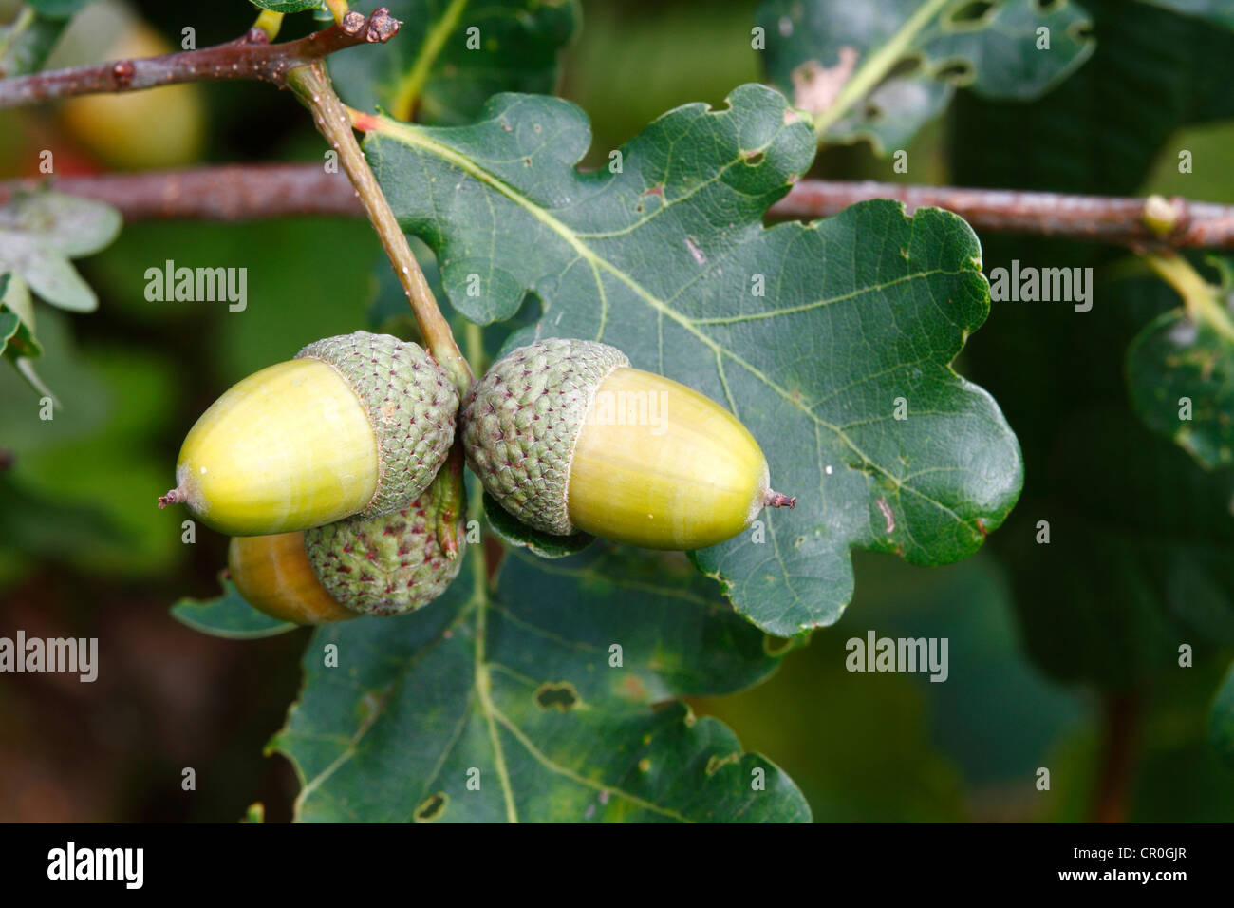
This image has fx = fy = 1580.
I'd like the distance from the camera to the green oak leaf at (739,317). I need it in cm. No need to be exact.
16 cm
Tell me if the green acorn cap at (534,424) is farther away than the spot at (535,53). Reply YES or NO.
NO
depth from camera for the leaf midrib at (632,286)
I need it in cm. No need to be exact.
16 cm
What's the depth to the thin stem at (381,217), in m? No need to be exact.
0.15 m
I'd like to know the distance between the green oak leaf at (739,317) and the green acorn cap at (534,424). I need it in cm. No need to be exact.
3 cm
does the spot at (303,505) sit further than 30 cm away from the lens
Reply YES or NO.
NO
